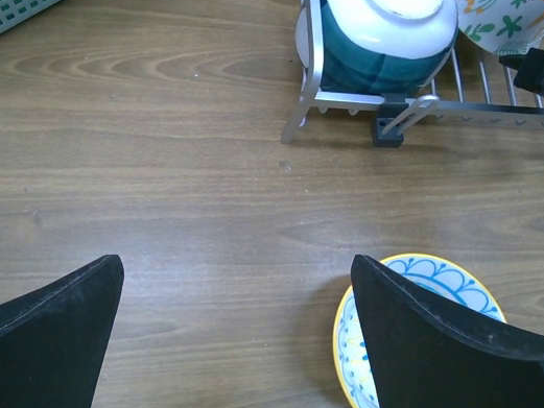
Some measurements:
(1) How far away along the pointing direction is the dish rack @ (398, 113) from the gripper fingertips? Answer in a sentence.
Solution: In the gripper's forward direction, the gap from the tips to the dish rack @ (398, 113) measures 15.9 centimetres.
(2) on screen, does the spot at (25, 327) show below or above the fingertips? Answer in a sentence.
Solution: The spot at (25, 327) appears below the fingertips in the image.
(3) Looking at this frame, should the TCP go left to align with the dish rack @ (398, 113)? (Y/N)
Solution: N.
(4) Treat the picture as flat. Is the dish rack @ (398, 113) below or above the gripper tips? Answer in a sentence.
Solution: The dish rack @ (398, 113) appears above the gripper tips in the picture.
